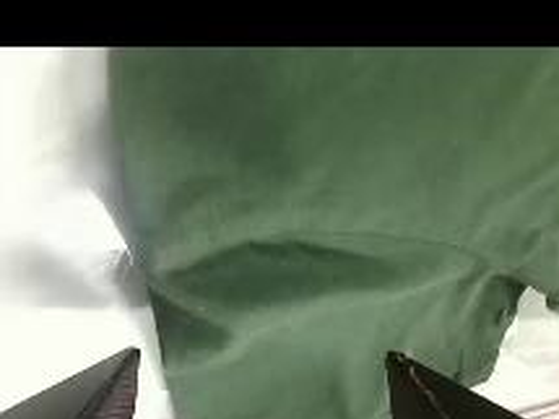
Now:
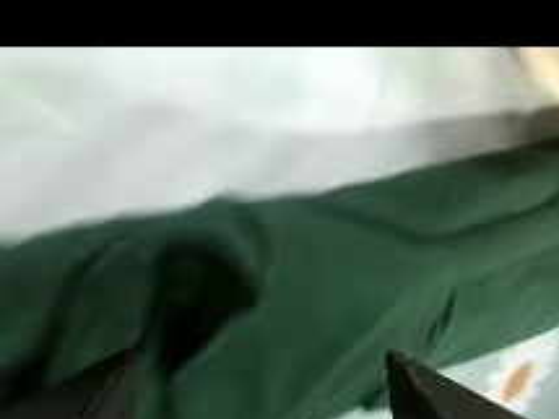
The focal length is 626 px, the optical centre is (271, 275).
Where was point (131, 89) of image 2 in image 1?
out of view
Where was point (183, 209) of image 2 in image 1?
out of view
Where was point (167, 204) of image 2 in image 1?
out of view
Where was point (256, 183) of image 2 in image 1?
out of view
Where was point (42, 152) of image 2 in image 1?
out of view
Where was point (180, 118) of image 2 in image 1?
out of view
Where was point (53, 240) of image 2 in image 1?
out of view
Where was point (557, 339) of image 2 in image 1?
out of view
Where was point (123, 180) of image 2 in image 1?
out of view
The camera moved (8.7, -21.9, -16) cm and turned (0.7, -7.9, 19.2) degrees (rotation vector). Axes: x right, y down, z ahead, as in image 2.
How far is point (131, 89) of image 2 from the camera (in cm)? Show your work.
In image 1: out of view, so can't triangulate
Estimated depth ≈ 19.8 cm
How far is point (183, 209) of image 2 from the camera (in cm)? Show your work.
In image 1: out of view, so can't triangulate
Estimated depth ≈ 23.3 cm
